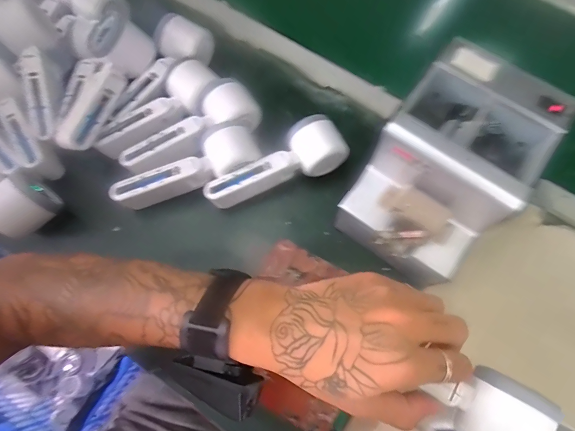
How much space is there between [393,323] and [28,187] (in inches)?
16.39

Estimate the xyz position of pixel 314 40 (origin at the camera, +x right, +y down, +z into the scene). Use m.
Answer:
(0.072, -0.448, 0.831)

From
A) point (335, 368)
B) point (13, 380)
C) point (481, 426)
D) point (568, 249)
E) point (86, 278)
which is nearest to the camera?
point (335, 368)

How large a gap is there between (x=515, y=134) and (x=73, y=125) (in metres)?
0.465

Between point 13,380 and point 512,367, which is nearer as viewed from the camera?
point 512,367

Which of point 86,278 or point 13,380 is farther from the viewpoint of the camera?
point 13,380

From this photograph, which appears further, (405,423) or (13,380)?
(13,380)

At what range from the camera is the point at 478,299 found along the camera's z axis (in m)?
0.407

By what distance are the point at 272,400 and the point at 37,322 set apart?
197mm

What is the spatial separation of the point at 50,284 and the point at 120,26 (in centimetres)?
29.2

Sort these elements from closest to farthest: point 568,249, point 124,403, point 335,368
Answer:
point 335,368 < point 568,249 < point 124,403

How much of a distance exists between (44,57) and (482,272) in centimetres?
60.2

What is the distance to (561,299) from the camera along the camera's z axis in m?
0.373

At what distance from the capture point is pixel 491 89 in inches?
10.74

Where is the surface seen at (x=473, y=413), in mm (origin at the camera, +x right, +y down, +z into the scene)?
(137, 146, 229)

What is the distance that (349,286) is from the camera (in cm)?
23.2

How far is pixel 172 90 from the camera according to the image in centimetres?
41.2

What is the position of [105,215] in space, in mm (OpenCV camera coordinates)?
(-223, 1, 421)

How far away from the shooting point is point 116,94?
401mm

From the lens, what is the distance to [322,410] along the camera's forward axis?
297 millimetres

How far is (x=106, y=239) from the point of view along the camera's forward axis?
431mm

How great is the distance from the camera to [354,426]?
32.3 cm

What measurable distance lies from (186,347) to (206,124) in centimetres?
25.8
